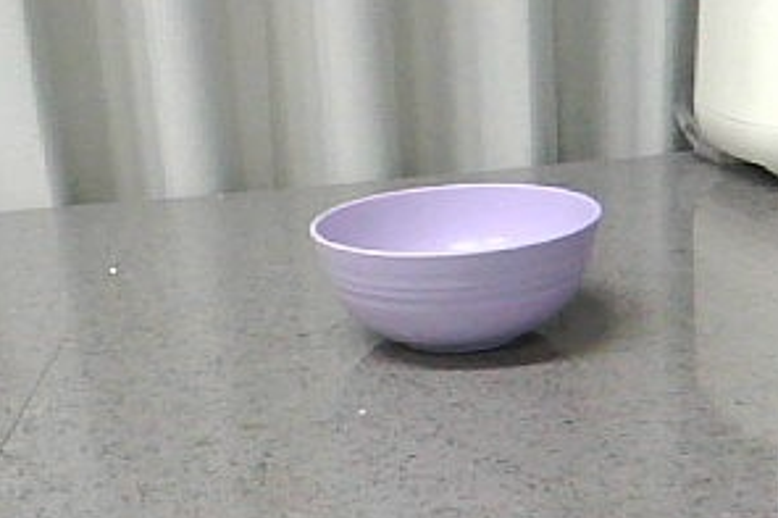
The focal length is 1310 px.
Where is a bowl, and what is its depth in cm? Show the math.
Location: (440, 266)
Edges: (324, 268), (584, 268)
Span in the image = 584 - 324 = 260 px
True span ≈ 11.6 cm
Depth = focal length · true span / span in the image = 1310 · 11.6 / 260 = 58.4 cm
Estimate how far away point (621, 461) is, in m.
0.482
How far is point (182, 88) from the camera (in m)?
0.984
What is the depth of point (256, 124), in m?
1.017
